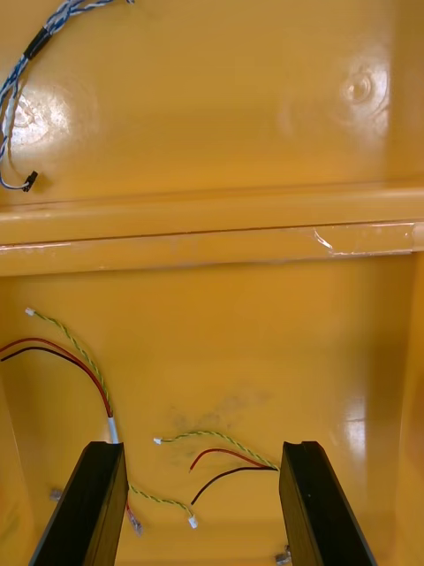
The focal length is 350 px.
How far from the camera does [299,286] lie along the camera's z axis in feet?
0.782

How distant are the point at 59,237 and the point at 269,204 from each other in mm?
102

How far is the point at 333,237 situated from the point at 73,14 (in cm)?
19.4

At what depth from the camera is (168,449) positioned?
0.886 ft

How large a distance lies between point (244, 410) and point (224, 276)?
0.104m

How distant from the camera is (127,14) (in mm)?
200

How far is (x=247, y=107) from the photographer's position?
212 mm

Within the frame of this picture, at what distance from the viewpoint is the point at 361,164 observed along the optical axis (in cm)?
21.9

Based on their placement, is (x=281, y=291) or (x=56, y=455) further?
(x=56, y=455)

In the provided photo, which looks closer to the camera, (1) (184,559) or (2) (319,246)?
(2) (319,246)

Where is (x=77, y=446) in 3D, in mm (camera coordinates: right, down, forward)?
(-100, 128, 271)

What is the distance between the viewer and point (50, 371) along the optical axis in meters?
0.256

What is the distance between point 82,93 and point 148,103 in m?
0.041

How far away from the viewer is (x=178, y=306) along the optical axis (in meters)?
0.243

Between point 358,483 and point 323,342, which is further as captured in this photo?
point 358,483

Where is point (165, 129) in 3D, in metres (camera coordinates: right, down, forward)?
(-0.024, -0.095, 0.215)

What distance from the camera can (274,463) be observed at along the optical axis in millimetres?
272
